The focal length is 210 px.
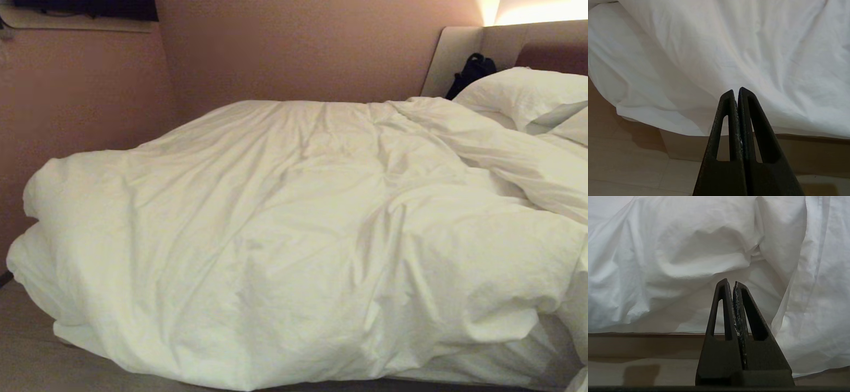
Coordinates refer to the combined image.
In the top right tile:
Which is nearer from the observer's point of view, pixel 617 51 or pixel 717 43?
pixel 717 43

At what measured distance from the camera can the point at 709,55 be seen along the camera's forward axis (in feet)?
1.14

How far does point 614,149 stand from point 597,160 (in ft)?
0.25

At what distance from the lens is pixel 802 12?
0.38 metres

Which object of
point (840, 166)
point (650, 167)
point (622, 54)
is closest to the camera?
point (622, 54)

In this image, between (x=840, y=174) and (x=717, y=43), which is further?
(x=840, y=174)

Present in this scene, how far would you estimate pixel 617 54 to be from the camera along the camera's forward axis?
1.716 ft

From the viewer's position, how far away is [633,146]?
0.91 metres

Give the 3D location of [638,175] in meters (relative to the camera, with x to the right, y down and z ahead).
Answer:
(-0.307, 0.301, 0.812)

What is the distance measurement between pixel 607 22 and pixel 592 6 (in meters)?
0.16

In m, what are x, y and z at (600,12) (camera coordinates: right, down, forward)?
(-0.294, -0.214, 0.542)

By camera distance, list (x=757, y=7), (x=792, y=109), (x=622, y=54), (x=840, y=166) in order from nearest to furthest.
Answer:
(x=792, y=109), (x=757, y=7), (x=622, y=54), (x=840, y=166)

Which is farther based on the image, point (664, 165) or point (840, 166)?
point (664, 165)

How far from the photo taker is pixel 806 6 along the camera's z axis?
38.6cm

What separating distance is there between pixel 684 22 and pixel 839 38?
0.26 metres

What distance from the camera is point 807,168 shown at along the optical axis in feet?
2.46

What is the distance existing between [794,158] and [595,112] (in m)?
0.95

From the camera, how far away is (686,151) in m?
0.80

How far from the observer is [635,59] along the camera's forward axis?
52.2 cm

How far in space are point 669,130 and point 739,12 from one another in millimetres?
351

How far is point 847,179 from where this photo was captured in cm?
74.8

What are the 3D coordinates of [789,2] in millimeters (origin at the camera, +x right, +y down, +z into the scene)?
(128, -173, 394)

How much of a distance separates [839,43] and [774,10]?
12.4cm
